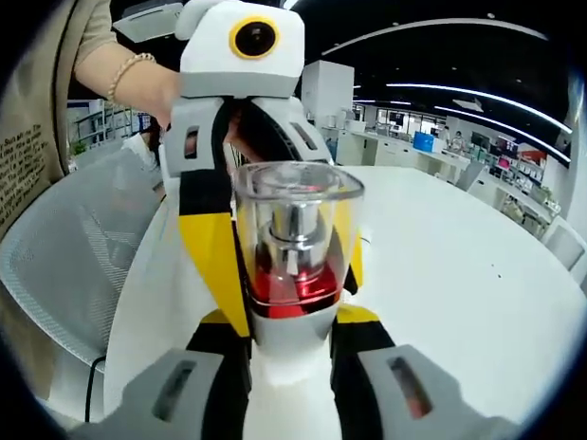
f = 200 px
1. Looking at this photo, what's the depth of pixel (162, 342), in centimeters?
13.9 centimeters.
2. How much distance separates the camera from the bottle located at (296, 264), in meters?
0.064 meters.
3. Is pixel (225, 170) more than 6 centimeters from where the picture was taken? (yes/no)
Yes.
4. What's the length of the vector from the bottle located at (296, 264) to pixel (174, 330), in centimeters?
18.4 centimeters.
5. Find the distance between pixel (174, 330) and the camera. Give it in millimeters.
156 millimeters.
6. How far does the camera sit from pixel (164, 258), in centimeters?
25.3 centimeters.
